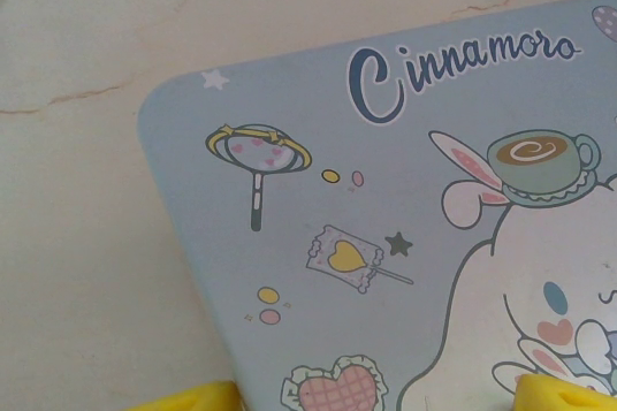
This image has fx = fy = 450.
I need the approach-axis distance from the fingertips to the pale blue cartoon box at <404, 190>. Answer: 2.9 cm
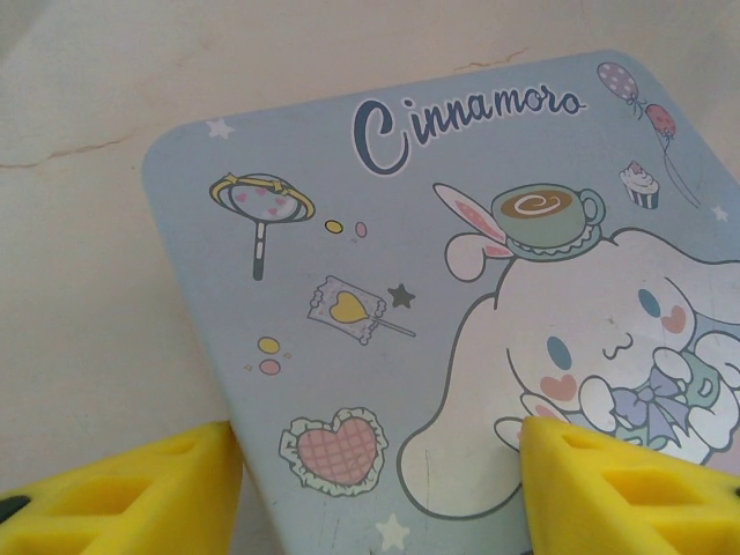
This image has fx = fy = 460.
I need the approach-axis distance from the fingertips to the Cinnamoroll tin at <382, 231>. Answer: 2.9 cm
